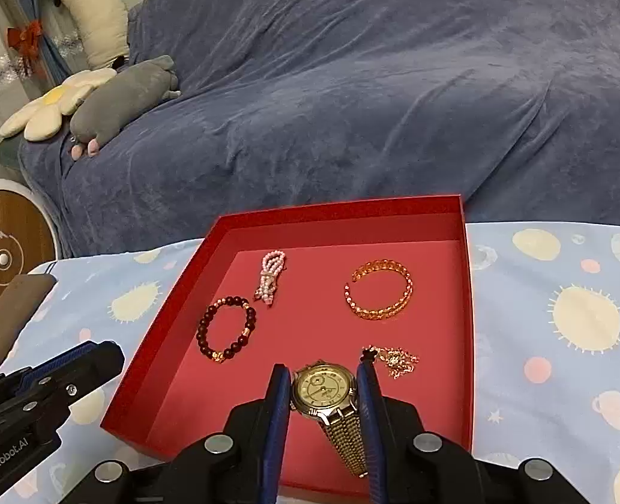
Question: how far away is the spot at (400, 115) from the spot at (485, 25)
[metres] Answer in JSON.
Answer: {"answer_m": 0.498}

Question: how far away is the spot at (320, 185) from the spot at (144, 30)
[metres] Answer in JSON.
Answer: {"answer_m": 1.199}

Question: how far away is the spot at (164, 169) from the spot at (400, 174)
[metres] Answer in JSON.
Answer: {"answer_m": 0.582}

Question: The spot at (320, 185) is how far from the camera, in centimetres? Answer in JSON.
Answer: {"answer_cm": 79.5}

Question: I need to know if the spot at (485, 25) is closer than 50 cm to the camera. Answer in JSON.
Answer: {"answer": false}

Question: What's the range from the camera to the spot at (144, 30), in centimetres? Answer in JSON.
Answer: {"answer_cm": 127.2}

